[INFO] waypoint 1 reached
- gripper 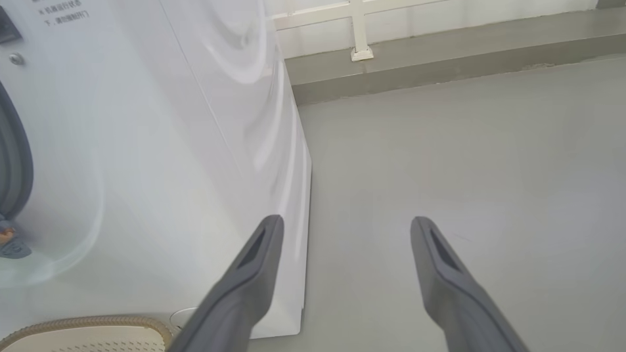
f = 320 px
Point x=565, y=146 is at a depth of 0.577 m.
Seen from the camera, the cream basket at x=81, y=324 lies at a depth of 0.402 m.
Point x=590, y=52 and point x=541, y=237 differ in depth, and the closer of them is point x=541, y=237.
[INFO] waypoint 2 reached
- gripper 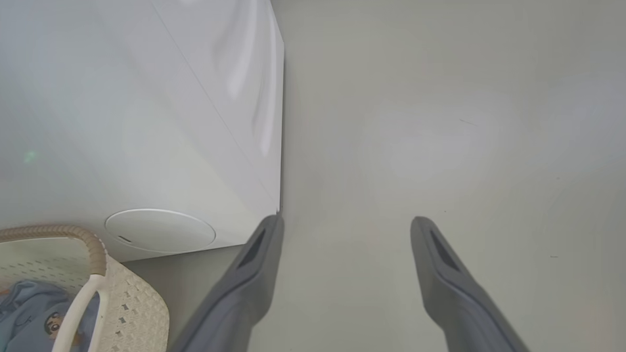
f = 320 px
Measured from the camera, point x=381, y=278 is 0.362 m away.
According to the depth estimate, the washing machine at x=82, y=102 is 0.203 m from the camera.
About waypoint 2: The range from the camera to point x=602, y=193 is 0.334 m.
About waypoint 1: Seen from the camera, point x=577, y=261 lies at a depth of 0.420 m.
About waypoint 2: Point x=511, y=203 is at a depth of 0.361 m.
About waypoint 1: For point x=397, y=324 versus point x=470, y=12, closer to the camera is point x=397, y=324.
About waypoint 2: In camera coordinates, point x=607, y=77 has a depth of 0.394 m.
